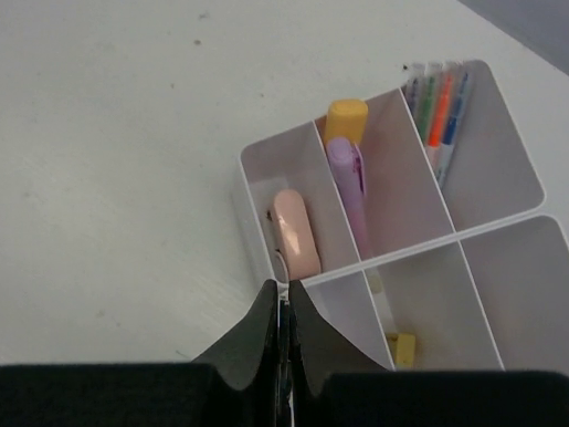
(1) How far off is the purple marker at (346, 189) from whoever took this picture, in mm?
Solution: 259 mm
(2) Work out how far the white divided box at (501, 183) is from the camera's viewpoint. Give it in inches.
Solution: 10.2 in
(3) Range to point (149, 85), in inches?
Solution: 13.9 in
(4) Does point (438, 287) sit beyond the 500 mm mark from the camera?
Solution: no
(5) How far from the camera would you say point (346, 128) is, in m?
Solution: 0.254 m
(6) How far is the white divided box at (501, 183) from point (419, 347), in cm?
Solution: 12.6 cm
